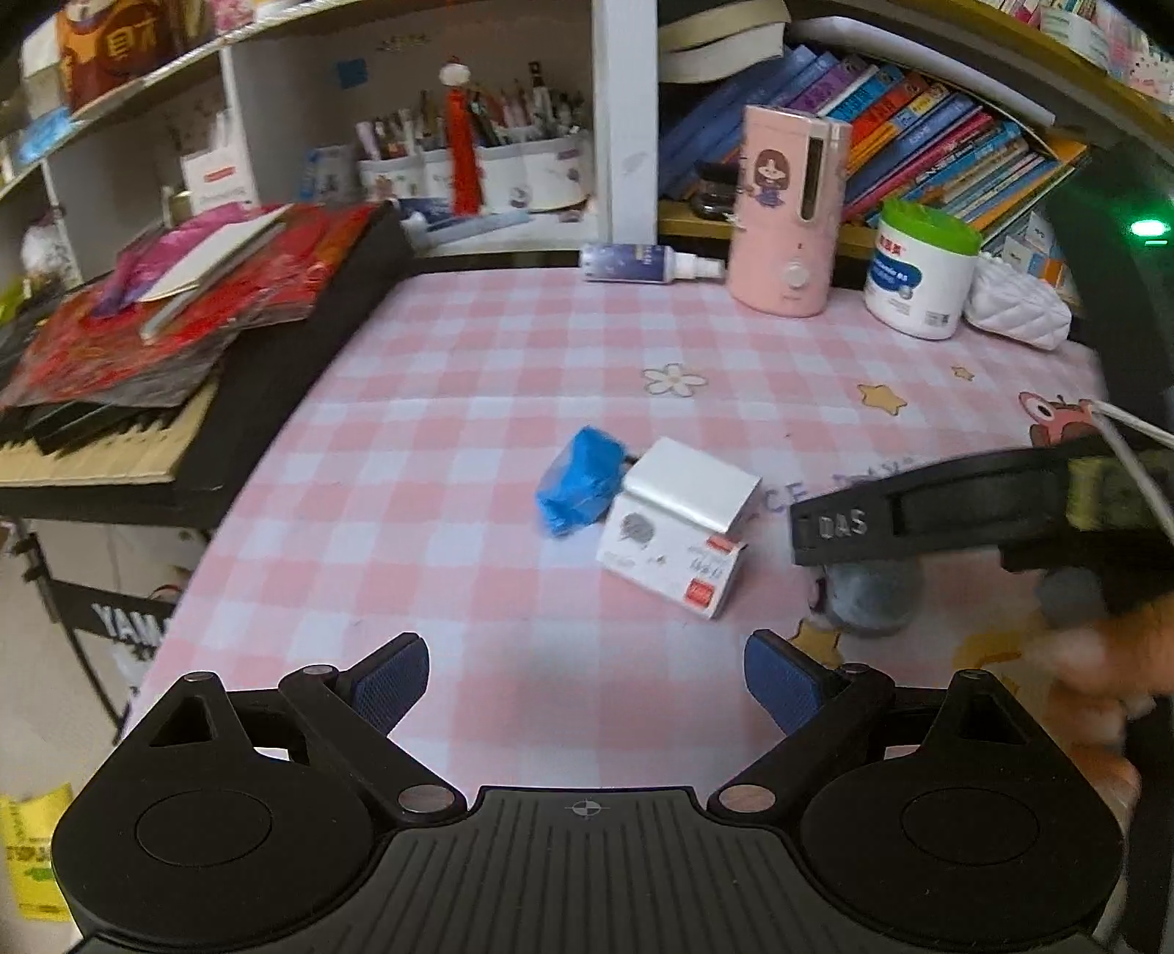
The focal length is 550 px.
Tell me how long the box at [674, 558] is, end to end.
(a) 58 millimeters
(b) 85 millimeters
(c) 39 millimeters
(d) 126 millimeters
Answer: a
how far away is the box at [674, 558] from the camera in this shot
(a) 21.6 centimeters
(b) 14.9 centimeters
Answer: a
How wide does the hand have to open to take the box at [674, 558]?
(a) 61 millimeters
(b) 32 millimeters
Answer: b
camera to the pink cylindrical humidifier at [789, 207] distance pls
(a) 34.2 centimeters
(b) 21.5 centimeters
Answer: a
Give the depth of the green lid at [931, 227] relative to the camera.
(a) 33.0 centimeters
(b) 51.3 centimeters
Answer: a
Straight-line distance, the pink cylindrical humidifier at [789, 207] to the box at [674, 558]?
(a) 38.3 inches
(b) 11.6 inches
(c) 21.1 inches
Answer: b
